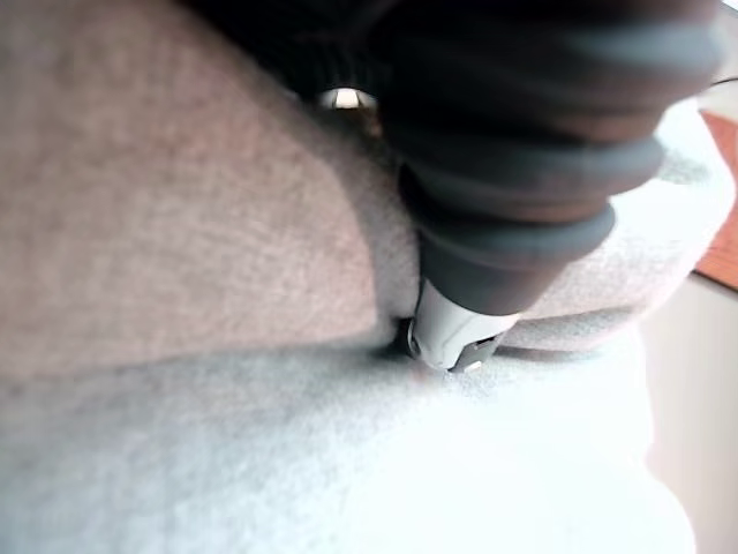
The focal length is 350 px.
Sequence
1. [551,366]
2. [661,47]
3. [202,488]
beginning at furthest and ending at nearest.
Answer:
[551,366] → [202,488] → [661,47]

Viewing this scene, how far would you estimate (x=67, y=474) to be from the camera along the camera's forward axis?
0.209 feet

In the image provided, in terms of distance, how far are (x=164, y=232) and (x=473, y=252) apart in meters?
0.059

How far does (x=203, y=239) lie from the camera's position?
6.8 centimetres

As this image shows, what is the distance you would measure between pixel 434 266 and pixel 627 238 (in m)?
0.044

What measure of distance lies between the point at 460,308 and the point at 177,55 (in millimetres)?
70

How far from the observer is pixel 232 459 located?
7.7 cm

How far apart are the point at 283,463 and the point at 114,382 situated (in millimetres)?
40

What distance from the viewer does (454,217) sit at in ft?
0.232

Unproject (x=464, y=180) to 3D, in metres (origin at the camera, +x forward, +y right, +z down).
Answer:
(0.062, 0.015, -0.019)

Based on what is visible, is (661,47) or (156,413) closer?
(661,47)

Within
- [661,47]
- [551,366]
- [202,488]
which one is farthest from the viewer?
[551,366]

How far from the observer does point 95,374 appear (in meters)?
0.071

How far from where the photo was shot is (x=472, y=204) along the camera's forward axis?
0.067m

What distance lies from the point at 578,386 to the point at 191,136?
0.134 m

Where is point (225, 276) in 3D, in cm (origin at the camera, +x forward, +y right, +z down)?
(7.2, -3.1, -0.2)

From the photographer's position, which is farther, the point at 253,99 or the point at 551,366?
the point at 551,366

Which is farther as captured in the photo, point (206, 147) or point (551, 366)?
point (551, 366)

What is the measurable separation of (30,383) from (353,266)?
6.6cm

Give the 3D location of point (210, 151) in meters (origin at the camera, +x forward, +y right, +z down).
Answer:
(0.064, -0.030, -0.024)

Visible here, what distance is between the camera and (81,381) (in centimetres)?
7.0

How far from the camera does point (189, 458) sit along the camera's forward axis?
7.4cm

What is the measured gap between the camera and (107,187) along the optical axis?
5.9cm
